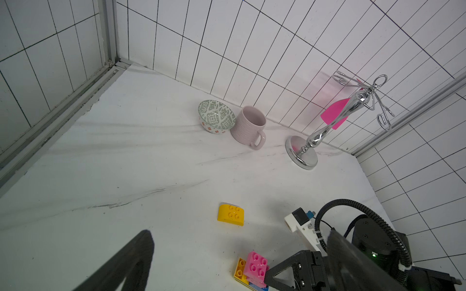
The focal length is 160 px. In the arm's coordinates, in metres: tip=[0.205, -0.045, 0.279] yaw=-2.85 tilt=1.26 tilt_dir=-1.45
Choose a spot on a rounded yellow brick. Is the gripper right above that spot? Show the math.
Rounded yellow brick: at (230, 214)
Spot straight below the gripper: (167, 283)
Error right in the picture ≈ 0.100 m
Error up in the picture ≈ 0.116 m
Picture right, in the arm's axes = (cos(yaw), sin(yaw)) = (cos(-2.85), sin(-2.85)) = (-0.958, -0.287)
Picture up, in the arm's axes = (-sin(yaw), cos(yaw)) = (0.287, -0.958)
Move = error right × picture right + error up × picture up = 0.100 × (-0.958, -0.287) + 0.116 × (0.287, -0.958) = (-0.063, -0.140) m
Goal = tip + move = (0.205, -0.045) + (-0.063, -0.140) = (0.142, -0.185) m
Distance to move = √((-0.063)² + (-0.140)²) = 0.154 m
Lined up (within 0.02 m)? 0.154 ≥ 0.02, so no
